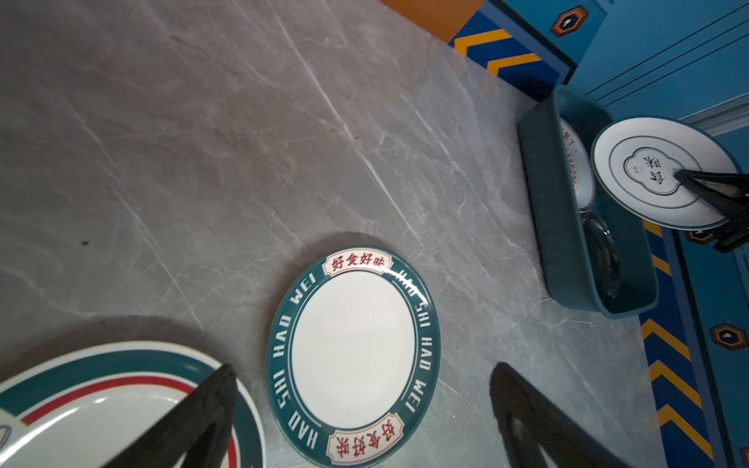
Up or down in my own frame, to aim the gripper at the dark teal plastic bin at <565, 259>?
Down
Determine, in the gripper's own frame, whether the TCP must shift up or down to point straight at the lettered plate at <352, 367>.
Down
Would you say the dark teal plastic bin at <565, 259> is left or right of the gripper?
Right
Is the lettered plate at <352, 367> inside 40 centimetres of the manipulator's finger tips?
Yep
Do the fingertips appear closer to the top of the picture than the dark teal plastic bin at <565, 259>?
Nope
